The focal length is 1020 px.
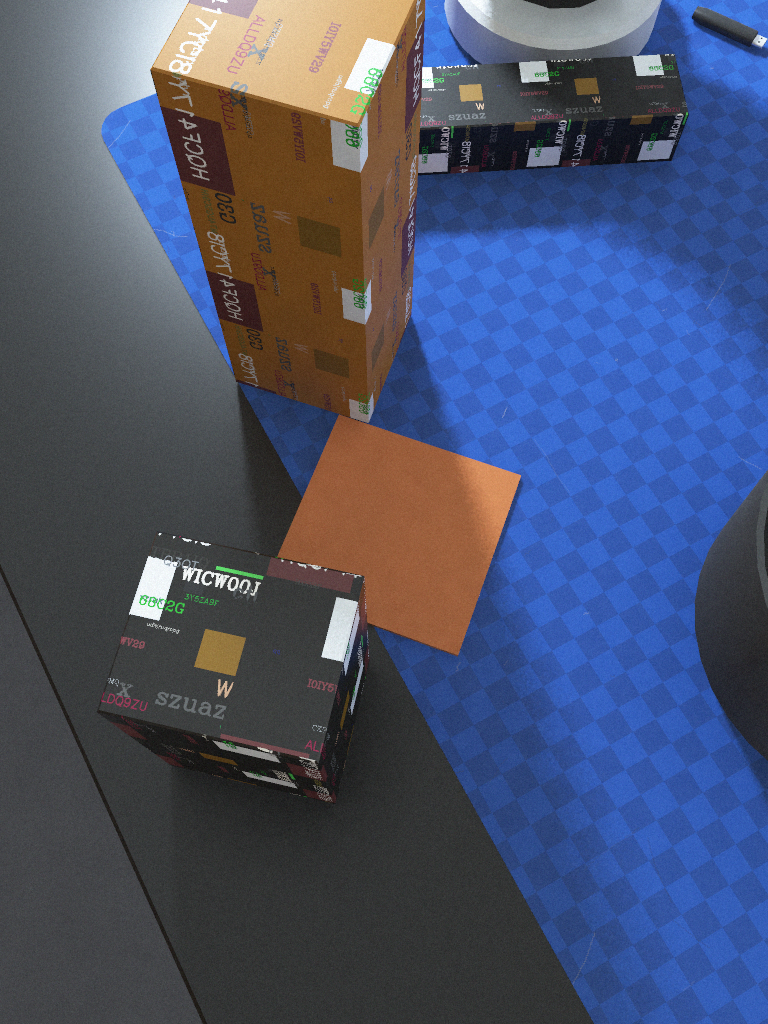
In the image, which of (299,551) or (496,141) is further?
(496,141)

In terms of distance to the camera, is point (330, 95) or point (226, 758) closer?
point (330, 95)

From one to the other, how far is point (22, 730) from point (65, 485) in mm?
681

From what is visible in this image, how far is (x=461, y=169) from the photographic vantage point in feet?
1.913

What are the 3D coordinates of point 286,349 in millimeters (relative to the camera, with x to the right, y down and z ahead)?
(-46, -77, 484)

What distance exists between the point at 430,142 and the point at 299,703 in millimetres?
350

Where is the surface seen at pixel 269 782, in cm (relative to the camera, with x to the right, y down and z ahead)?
(-4.9, 11.5, 43.3)

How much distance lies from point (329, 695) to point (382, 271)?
7.54 inches

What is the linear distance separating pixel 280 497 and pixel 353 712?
0.400ft

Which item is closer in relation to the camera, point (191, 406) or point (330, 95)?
point (330, 95)

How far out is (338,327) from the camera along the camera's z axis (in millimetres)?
449

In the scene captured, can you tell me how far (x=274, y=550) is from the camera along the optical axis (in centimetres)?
50.2

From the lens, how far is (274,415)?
0.529 meters

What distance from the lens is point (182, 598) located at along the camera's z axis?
35.7 cm

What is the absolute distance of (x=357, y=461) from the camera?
20.31 inches

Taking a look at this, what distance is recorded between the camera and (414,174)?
0.440m

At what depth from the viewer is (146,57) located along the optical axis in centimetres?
62.0
